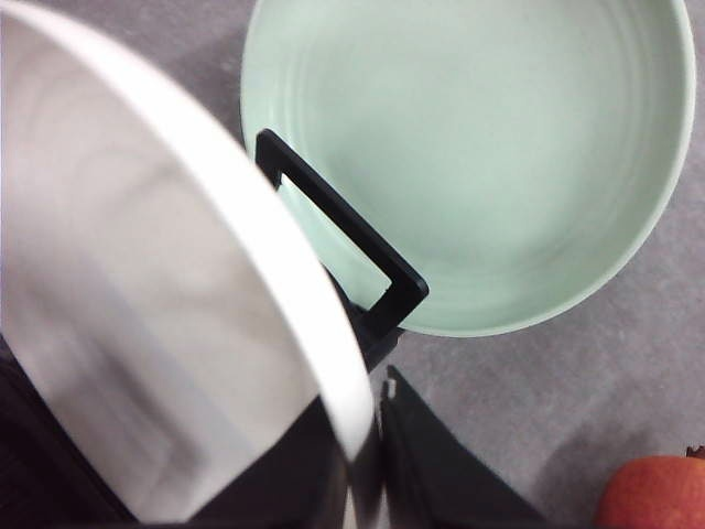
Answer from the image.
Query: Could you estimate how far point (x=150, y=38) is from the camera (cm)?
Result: Close to 33.3 cm.
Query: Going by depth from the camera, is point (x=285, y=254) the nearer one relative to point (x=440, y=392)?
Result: yes
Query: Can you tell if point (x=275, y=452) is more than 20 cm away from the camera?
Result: no
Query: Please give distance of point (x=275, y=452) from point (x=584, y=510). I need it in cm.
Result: Best guess: 24.8 cm.
